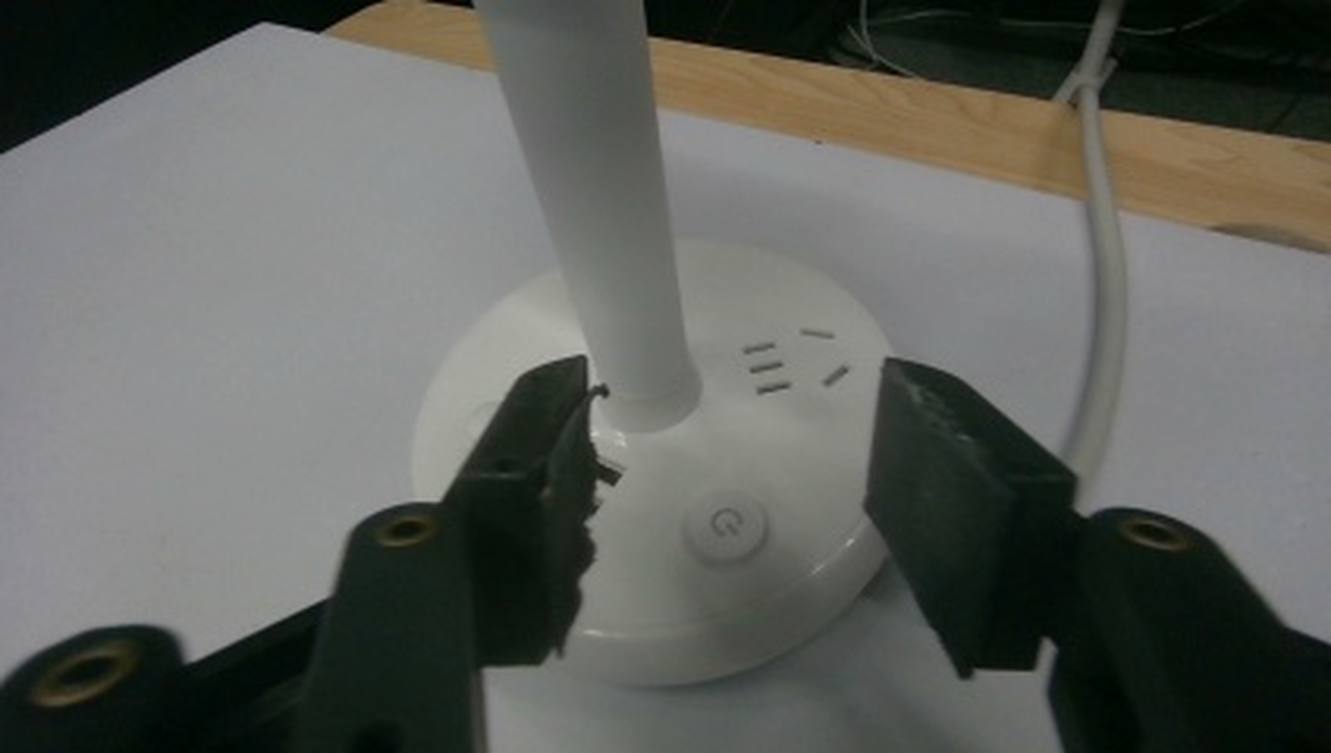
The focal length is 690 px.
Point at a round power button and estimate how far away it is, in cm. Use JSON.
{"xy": [723, 525], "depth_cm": 13.4}
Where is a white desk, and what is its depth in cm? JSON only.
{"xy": [202, 283], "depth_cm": 26.3}
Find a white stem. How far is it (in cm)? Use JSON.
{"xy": [607, 189], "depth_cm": 10.9}
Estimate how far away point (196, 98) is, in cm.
38.1
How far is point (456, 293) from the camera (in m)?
0.239
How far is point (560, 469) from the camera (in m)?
0.079
